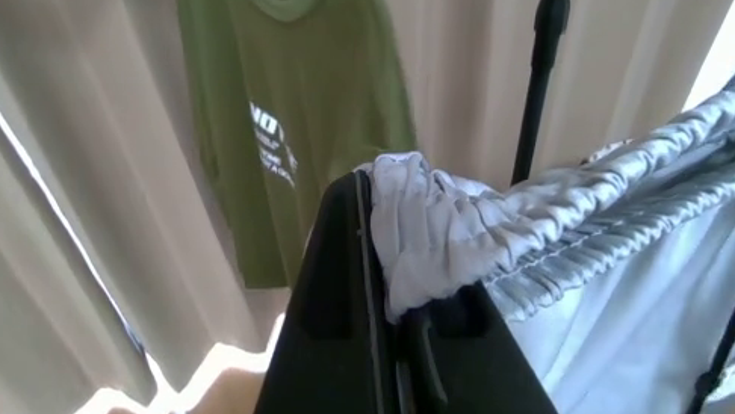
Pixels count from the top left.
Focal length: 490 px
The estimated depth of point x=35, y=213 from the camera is 61 cm.
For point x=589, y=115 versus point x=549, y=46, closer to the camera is point x=549, y=46.
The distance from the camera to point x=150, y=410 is 91 cm.
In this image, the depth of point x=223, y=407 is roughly 93 cm.
